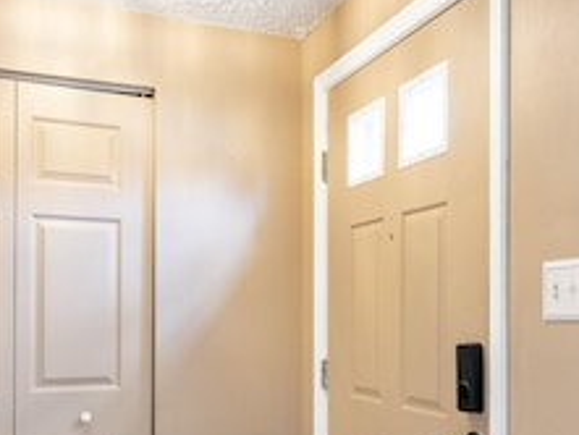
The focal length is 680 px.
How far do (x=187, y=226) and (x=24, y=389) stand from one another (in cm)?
82

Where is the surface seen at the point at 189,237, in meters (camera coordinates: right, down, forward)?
(-0.37, 0.09, 2.58)

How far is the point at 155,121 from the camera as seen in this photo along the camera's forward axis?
261 cm

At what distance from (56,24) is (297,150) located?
98 cm

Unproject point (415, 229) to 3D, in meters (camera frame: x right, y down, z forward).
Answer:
(0.38, 0.05, 2.04)

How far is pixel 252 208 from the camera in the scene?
268 cm

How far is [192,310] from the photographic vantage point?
2537mm

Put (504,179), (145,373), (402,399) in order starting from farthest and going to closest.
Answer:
(145,373) > (402,399) > (504,179)

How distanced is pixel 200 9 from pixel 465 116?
3.90 ft

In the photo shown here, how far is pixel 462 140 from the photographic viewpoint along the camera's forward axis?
1.85 m

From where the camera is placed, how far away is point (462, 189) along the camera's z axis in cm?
184

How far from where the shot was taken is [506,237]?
166 cm

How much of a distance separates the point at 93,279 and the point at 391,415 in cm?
117

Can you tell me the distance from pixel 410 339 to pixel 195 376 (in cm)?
90

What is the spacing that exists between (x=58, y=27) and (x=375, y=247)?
136 centimetres

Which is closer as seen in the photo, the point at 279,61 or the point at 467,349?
the point at 467,349

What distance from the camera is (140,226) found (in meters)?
2.55

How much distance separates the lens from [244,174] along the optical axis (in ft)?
8.82

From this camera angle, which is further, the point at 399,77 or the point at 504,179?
the point at 399,77

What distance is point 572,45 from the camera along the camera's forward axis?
4.99ft

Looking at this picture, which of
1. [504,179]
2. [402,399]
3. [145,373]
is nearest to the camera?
[504,179]

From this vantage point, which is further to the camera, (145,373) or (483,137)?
(145,373)

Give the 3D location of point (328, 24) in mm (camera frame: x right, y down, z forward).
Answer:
(152, -697, 2654)
